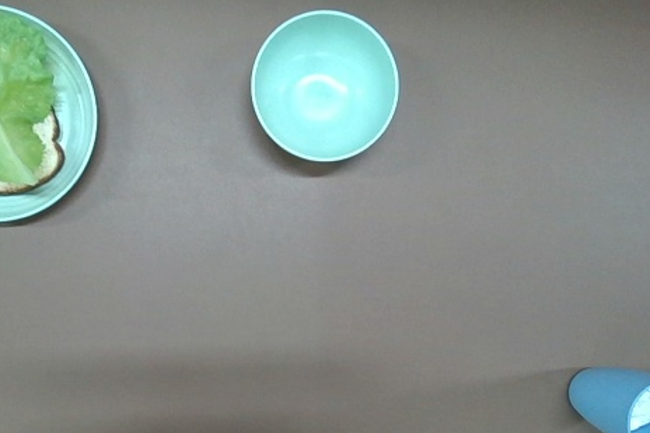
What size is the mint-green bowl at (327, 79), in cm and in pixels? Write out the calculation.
Real size ≈ 13.2 cm
Opposite edges: (291, 153), (358, 19)
Apparent size = sqrt((358 - 291)^2 + (153 - 19)^2) = 150 px
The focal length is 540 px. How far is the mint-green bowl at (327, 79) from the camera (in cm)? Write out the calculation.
Depth = focal length * real size / apparent size = 540 * 13.2 / 150 = 47.5 cm
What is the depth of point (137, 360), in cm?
55.4
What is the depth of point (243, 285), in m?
0.553
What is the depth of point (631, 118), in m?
0.557
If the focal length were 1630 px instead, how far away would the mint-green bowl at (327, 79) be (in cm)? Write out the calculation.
Depth = focal length * real size / apparent size = 1630 * 13.2 / 150 = 143.4 cm
